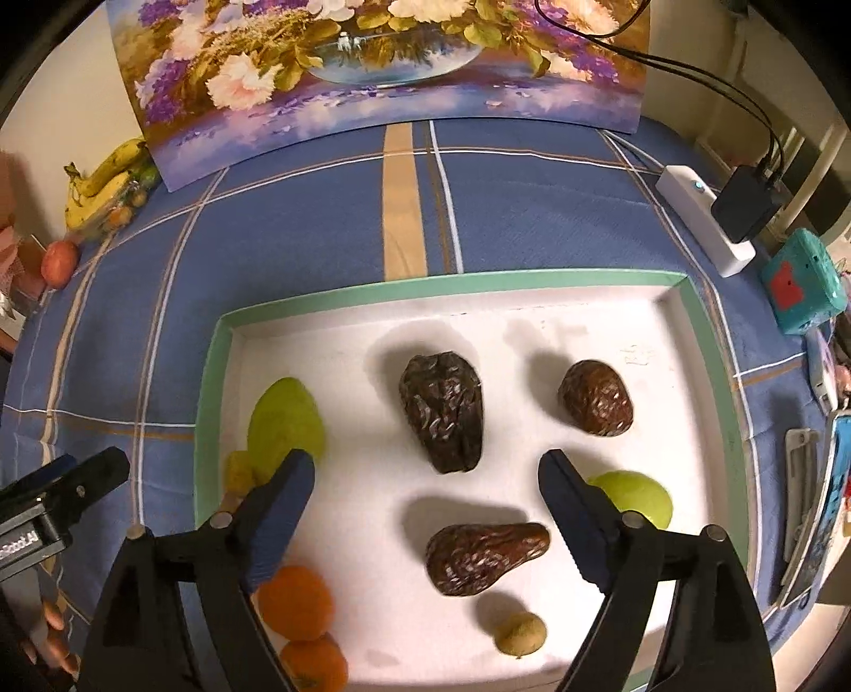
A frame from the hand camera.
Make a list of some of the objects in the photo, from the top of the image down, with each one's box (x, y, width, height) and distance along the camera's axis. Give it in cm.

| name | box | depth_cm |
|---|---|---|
| white tray with green rim | [195, 269, 554, 423] | 15.0 |
| dark brown dried fruit | [399, 351, 84, 122] | 13.9 |
| dark brown dried fruit | [558, 360, 75, 76] | 13.4 |
| green fruit | [247, 377, 79, 107] | 13.5 |
| green fruit | [587, 471, 86, 59] | 11.2 |
| dark brown dried fruit | [427, 523, 123, 73] | 11.2 |
| orange fruit | [257, 566, 78, 75] | 10.6 |

